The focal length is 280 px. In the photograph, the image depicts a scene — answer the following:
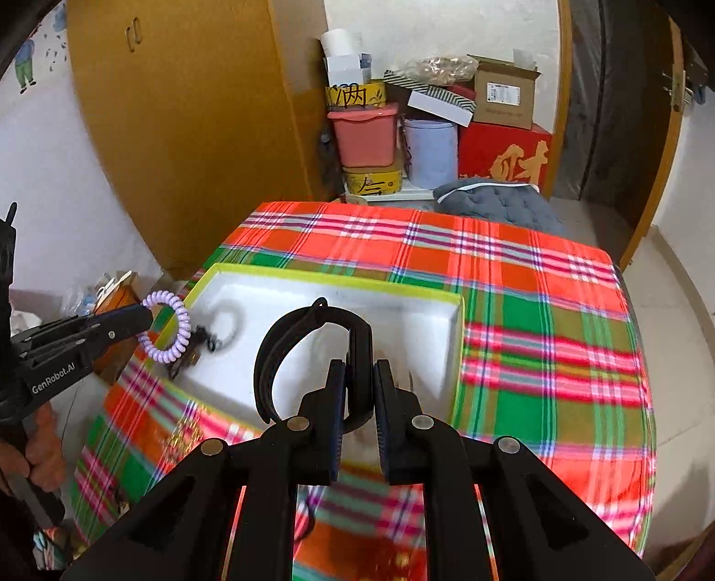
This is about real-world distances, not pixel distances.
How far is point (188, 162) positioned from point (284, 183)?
0.317m

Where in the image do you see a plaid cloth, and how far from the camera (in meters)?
[541, 312], 0.245 meters

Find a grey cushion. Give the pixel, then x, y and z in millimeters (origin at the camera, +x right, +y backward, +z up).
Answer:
(495, 202), at (417, -746, 267)

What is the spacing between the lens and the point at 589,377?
0.187 meters

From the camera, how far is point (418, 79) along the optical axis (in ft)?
2.277

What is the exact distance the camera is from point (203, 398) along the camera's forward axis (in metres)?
0.222

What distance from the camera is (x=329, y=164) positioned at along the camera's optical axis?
843 millimetres

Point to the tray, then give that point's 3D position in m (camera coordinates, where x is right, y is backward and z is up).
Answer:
(413, 321), at (0.052, -0.256, -0.028)

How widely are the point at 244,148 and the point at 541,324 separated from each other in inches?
29.47

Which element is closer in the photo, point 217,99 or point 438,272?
point 438,272

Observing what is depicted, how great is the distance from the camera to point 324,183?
851 millimetres

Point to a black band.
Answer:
(308, 334)

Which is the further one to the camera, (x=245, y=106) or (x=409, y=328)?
(x=245, y=106)

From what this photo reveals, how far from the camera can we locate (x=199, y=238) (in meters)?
0.895

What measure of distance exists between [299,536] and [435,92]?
1.034 metres

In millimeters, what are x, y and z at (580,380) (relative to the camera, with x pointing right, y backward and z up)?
(205, -188, -81)

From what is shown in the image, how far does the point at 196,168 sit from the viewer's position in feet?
2.213

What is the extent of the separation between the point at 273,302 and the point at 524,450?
0.890 feet

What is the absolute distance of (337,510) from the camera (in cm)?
15.3

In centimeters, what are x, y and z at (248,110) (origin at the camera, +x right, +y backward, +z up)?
(-26.7, -55.1, 44.6)

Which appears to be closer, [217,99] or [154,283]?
[217,99]
